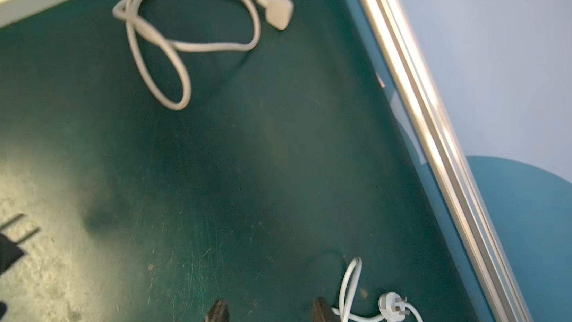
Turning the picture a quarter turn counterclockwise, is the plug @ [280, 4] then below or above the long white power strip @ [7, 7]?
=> Above
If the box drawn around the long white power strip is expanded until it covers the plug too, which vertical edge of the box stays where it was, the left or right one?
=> Left
